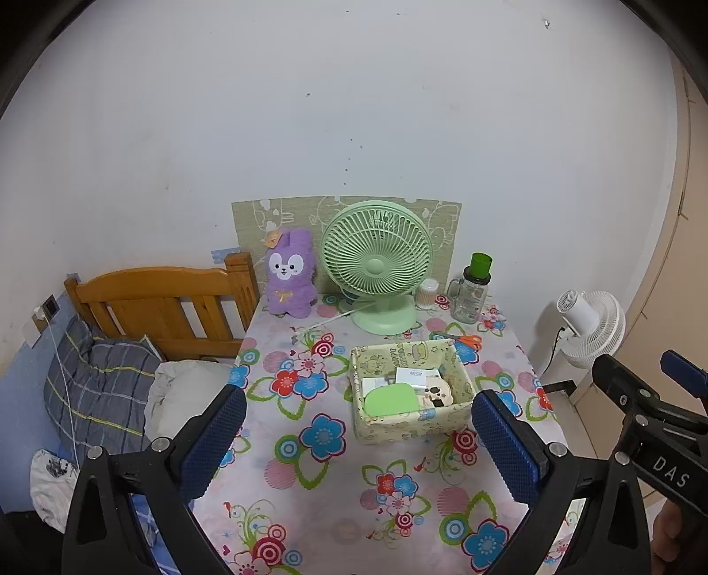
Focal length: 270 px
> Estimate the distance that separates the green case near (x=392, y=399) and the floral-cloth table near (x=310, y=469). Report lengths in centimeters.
Roughly 18.4 cm
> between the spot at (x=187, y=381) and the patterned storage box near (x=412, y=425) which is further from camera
The spot at (x=187, y=381)
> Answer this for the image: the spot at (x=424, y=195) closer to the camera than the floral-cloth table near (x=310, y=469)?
No
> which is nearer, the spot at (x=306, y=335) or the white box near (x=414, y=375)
The white box near (x=414, y=375)
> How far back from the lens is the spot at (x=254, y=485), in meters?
Roughly 0.360 m
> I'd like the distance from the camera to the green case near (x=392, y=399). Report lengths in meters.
Roughly 0.437 m
